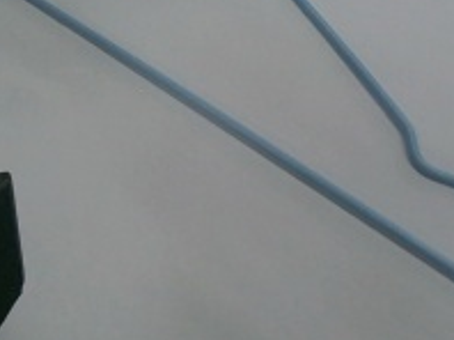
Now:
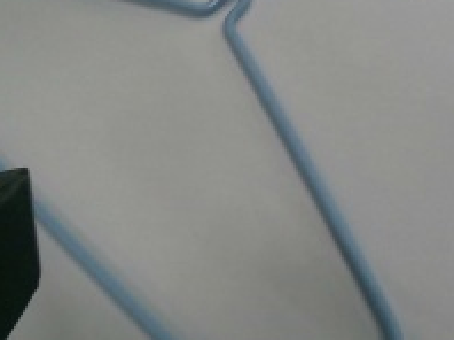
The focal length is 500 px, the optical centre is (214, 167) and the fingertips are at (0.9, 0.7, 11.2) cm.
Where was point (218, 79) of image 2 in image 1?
[274, 2]
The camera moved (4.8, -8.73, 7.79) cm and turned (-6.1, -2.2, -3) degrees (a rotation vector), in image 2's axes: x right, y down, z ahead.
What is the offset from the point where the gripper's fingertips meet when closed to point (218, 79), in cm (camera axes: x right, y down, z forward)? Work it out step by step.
Same point in image 1: (274, 2)
Lens distortion: small
Without the rotation = (274, 2) rotated by (6.1, 2.2, 3) degrees = (307, -56)
Shift in y = -56 - 79 = -135 px
Pixels from centre = -56 - 167 = -223 px
Depth = (focal length × move down - pixels from centre × move ahead) / shift = (500 × (-8.73) - (-223) × 7.79) / (-135) = (-4365 - (-1737.17)) / (-135) = -2627.83 / (-135) = 19.5 cm
Right of the camera = (x - centre x) × depth / focal length = (218 - 214) × 19.5 / 500 = 0.2 cm
Down from the camera = (y - centre y) × depth / focal length = (79 - 167) × 19.5 / 500 = -3.4 cm
Offset = (right, down, depth) - fingertips = (0.2, -3.4, 19.5) - (0.9, 0.7, 11.2) = (-0.7, -4.1, 8.3) cm
Between the fingers? no
